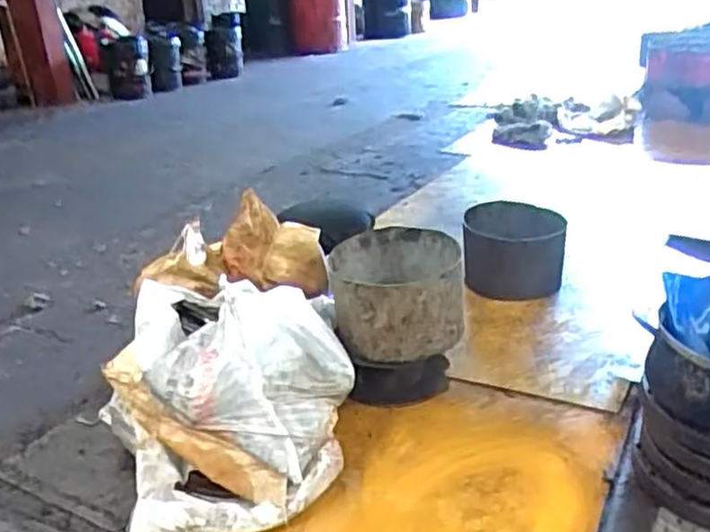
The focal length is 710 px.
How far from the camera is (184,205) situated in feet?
7.99

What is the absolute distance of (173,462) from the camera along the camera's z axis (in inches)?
48.16

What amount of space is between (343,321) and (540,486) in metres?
0.50

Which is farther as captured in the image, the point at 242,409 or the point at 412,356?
the point at 412,356

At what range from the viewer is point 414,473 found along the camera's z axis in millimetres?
1277

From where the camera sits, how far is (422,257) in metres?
1.60

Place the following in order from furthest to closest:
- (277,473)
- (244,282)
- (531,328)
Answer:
(531,328)
(244,282)
(277,473)

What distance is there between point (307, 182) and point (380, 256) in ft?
4.20

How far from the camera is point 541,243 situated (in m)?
1.82

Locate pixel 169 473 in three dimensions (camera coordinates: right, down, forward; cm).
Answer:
(-31.2, 35.1, 119.9)

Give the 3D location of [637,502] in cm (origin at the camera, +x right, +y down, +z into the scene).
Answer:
(46.4, 39.0, 112.4)

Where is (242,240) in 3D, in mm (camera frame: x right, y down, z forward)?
(-225, -50, 1443)

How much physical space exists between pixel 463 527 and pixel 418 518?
0.252 feet

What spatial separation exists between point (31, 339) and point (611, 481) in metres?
1.35

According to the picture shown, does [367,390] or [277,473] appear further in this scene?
[367,390]

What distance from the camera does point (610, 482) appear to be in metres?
1.21

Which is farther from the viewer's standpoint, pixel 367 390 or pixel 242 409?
pixel 367 390

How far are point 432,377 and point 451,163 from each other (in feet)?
4.97

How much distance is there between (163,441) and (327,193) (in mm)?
1587

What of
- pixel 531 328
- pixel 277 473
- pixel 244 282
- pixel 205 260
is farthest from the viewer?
pixel 531 328

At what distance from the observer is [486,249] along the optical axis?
1861 millimetres

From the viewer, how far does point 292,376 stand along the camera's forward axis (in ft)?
4.35

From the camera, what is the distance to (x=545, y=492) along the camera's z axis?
3.989ft
